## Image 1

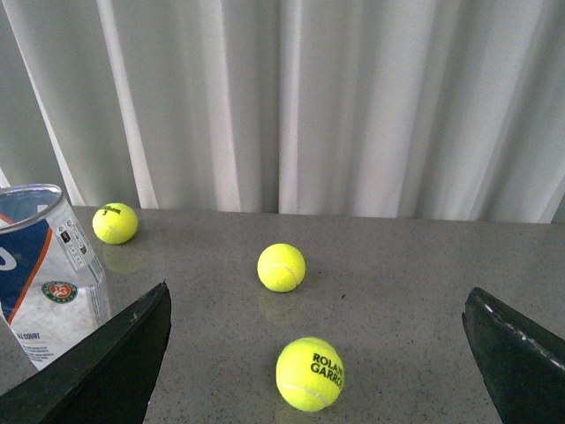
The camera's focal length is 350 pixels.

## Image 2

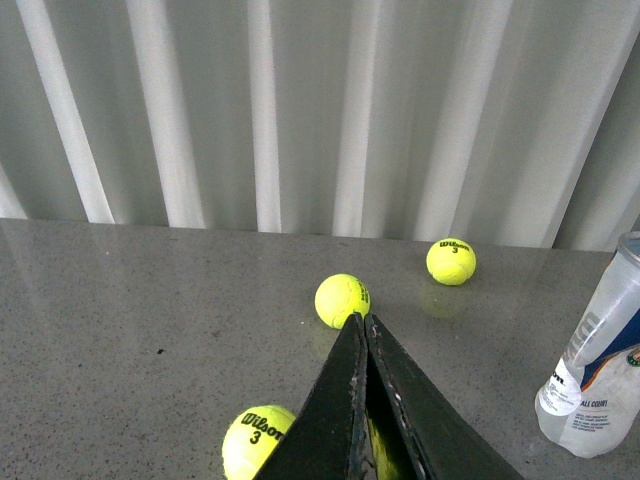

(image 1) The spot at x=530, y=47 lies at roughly 52.8cm from the camera.
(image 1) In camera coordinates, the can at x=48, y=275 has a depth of 25.2cm.
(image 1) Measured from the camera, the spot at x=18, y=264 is 23.8cm away.
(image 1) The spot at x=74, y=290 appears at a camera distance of 26.7cm.
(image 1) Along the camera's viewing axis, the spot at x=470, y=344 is 9.6cm out.
